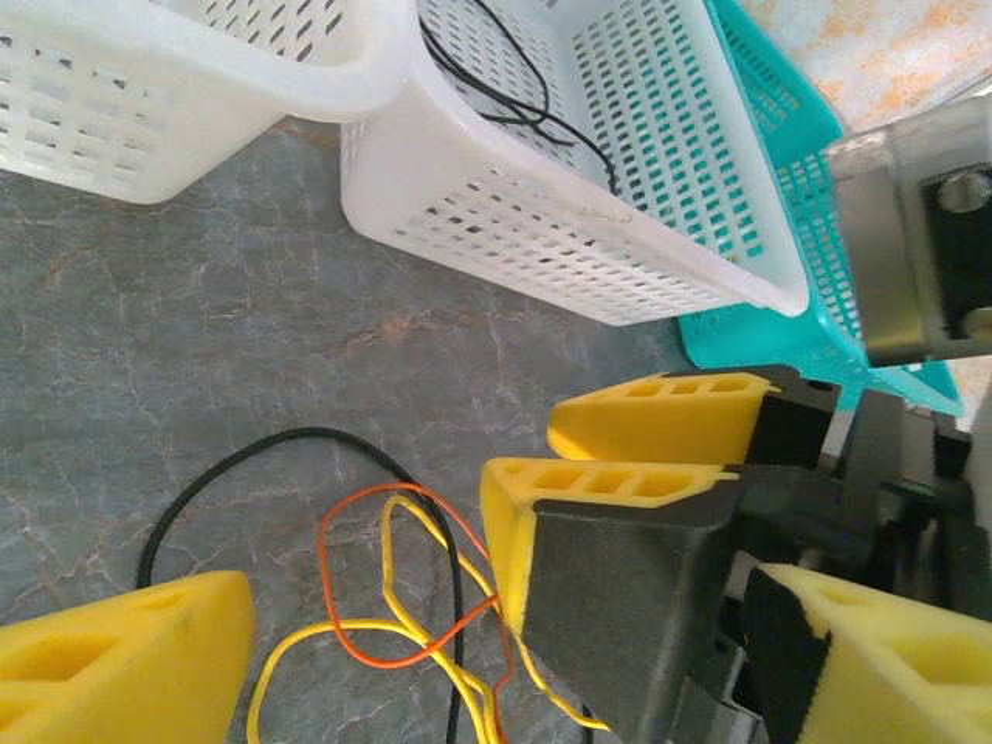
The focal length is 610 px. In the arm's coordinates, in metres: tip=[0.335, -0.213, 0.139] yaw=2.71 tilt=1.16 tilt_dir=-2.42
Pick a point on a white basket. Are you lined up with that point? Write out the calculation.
White basket: pixel (473, 194)
Spot straight below the gripper: (207, 663)
Offset right in the picture ≈ 0.035 m
Offset up in the picture ≈ 0.154 m
Picture right, in the arm's axes = (cos(yaw), sin(yaw)) = (cos(2.71), sin(2.71)) = (-0.908, 0.418)
Picture up, in the arm's axes = (-sin(yaw), cos(yaw)) = (-0.418, -0.908)
Move = offset right * picture right + offset up * picture up = 0.035 * (-0.908, 0.418) + 0.154 * (-0.418, -0.908) = (-0.096, -0.125) m
Target = tip + move = (0.335, -0.213) + (-0.096, -0.125) = (0.239, -0.338) m
Length of the move = sqrt((-0.096)^2 + (-0.125)^2) = 0.158 m
Lined up (within 0.02 m)? 0.158 >= 0.02, so no
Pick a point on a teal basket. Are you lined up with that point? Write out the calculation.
Teal basket: pixel (817, 341)
Spot straight below the gripper: (207, 663)
Offset right in the picture ≈ 0.262 m
Offset up in the picture ≈ 0.174 m
Picture right, in the arm's axes = (cos(yaw), sin(yaw)) = (cos(2.71), sin(2.71)) = (-0.908, 0.418)
Picture up, in the arm's axes = (-sin(yaw), cos(yaw)) = (-0.418, -0.908)
Move = offset right * picture right + offset up * picture up = 0.262 * (-0.908, 0.418) + 0.174 * (-0.418, -0.908) = (-0.311, -0.048) m
Target = tip + move = (0.335, -0.213) + (-0.311, -0.048) = (0.024, -0.261) m
Length of the move = sqrt((-0.311)^2 + (-0.048)^2) = 0.315 m
Lined up (within 0.02 m)? 0.315 >= 0.02, so no
